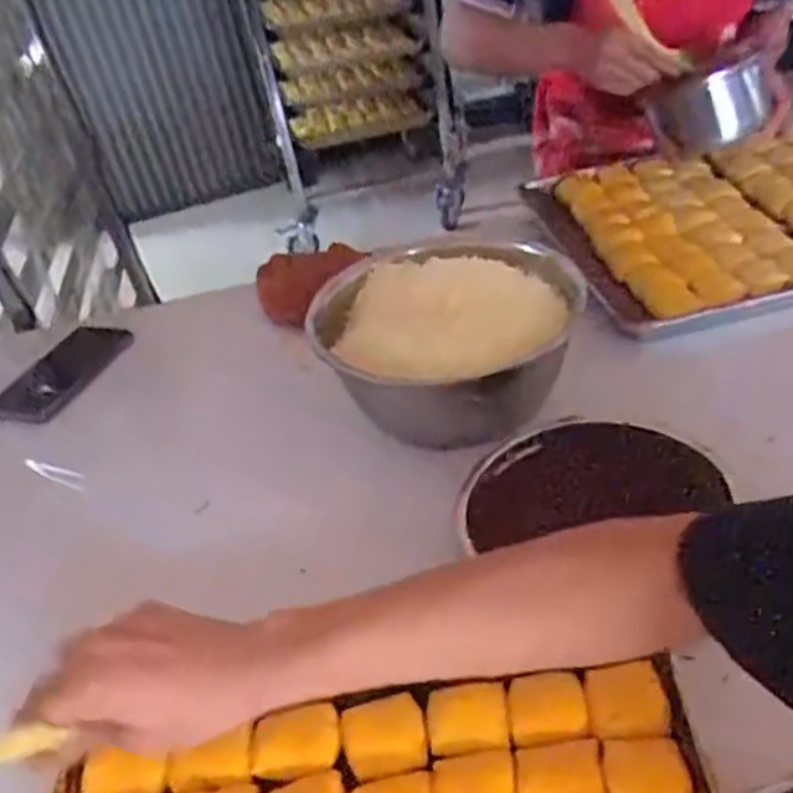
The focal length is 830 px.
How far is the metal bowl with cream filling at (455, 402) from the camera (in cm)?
79.4
